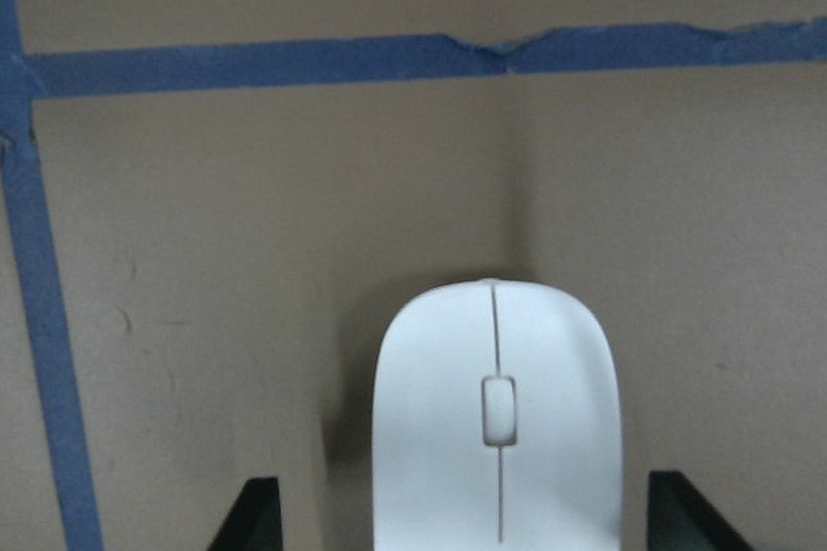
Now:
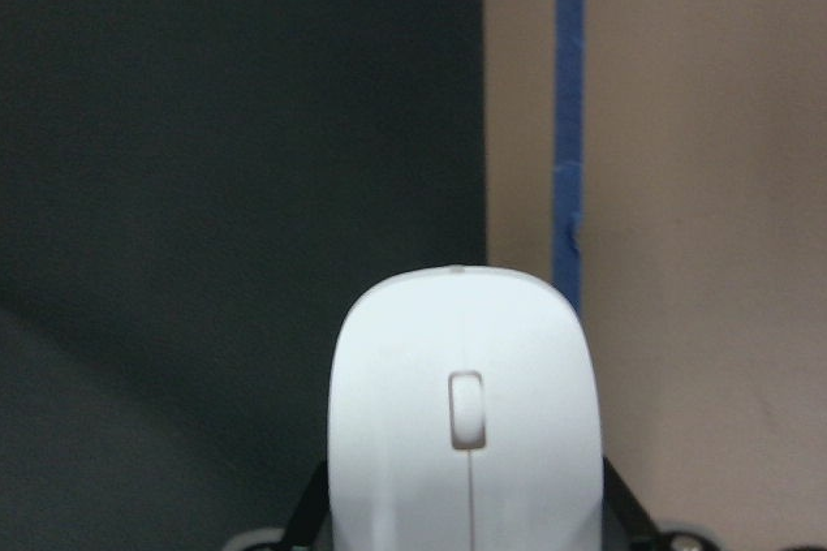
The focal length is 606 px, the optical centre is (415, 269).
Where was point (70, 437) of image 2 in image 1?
out of view
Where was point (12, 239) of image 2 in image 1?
out of view
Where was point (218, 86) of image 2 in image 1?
out of view
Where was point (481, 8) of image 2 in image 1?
out of view
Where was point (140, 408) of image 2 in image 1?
out of view
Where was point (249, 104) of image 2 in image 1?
out of view
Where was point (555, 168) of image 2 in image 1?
out of view
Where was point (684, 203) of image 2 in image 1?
out of view
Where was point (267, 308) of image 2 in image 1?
out of view
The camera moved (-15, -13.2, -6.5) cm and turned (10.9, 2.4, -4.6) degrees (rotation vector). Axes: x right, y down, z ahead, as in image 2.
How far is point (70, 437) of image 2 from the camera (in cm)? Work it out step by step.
In image 1: out of view, so can't triangulate
Depth by eye ~ 19.8 cm
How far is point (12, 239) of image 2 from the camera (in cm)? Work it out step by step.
In image 1: out of view, so can't triangulate
Depth by eye ~ 19.6 cm
